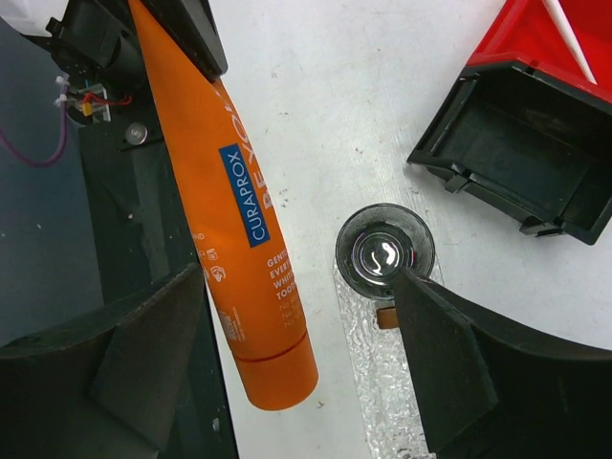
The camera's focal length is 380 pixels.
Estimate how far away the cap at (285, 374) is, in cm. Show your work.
Physical size: about 2.6 cm
Opposite edges: (245, 388), (315, 364)
Apparent size = sqrt((315 - 245)^2 + (388 - 364)^2) = 74 px
Distance from the camera = focal length * physical size / apparent size = 380 * 2.6 / 74 = 13.4 cm
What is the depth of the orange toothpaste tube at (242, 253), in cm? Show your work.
Physical size: about 12.1 cm
Opposite edges: (179, 48), (289, 406)
Apparent size = sqrt((289 - 179)^2 + (406 - 48)^2) = 375 px
Distance from the camera = focal length * physical size / apparent size = 380 * 12.1 / 375 = 12.3 cm
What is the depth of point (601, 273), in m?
0.389
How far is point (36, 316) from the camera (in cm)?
49.3
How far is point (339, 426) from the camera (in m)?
0.416
